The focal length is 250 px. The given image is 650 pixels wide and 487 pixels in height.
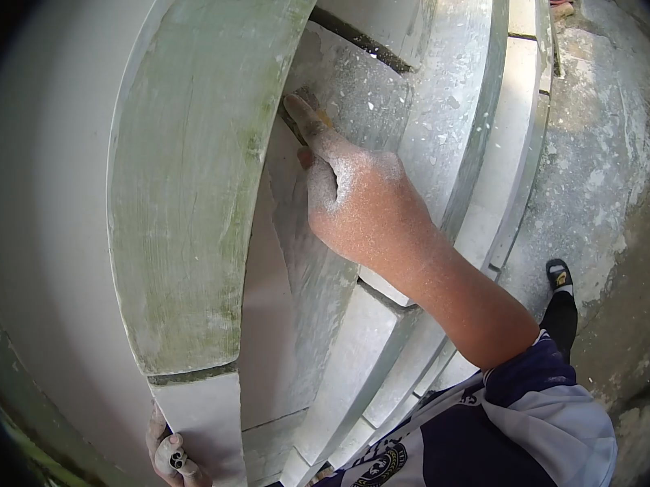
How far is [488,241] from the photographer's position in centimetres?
43.0

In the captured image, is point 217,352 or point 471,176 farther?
point 471,176

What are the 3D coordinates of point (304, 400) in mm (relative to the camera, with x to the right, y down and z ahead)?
(-45, 307, 420)

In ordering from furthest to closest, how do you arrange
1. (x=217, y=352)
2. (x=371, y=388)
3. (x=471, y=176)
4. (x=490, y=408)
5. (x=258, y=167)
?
1. (x=371, y=388)
2. (x=471, y=176)
3. (x=490, y=408)
4. (x=217, y=352)
5. (x=258, y=167)

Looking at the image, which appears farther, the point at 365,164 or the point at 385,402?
the point at 385,402

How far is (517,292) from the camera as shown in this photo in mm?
934

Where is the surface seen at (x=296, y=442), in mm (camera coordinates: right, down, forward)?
(-91, 553, 529)

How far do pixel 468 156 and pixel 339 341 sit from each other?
12.72 inches

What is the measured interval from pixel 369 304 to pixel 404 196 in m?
0.200

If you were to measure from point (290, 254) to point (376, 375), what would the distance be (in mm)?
242

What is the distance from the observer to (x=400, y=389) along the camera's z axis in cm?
59.2

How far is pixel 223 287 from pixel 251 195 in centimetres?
5.4

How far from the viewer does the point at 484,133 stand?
237 mm

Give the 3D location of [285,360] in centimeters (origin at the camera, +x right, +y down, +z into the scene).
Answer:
(-5.9, 16.8, 32.9)

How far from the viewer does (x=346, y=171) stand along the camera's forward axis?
0.162 meters

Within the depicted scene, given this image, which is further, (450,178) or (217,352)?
(450,178)

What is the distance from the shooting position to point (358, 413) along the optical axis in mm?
426

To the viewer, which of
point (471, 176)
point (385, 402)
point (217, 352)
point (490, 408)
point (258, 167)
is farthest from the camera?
point (385, 402)

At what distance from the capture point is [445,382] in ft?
3.969

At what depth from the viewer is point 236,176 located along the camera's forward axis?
111 mm

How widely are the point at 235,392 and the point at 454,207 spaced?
293 mm

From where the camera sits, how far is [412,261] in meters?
0.169

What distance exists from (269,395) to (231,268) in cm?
31.4
